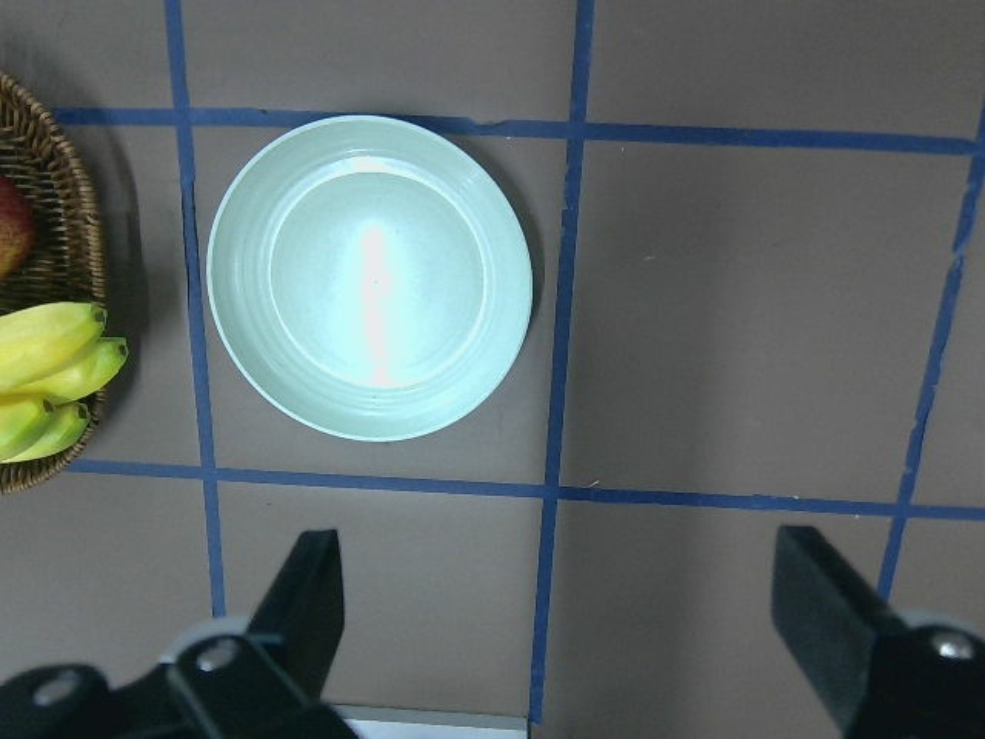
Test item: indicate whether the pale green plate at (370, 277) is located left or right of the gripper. Left
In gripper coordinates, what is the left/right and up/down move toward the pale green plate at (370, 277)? 4.0 in to the left, 1.3 in up
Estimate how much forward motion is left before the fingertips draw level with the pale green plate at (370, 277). 11.9 in
